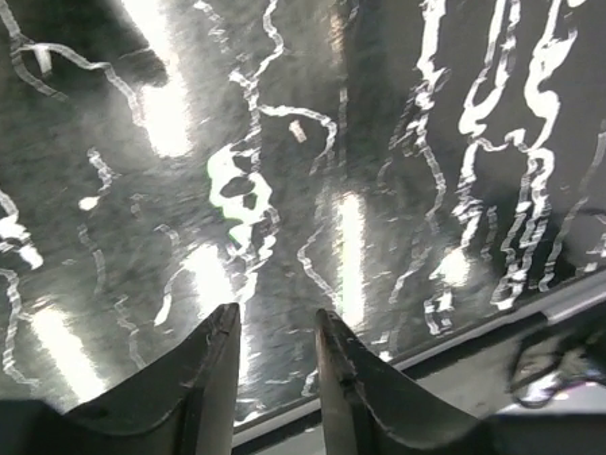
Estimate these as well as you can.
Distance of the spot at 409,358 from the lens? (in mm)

386 millimetres

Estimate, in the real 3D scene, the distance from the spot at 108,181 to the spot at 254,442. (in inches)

9.3 inches

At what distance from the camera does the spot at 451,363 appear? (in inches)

16.4 inches

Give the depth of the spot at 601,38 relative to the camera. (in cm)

27.8 centimetres

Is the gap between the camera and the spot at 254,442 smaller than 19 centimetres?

no

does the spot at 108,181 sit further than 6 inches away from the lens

yes

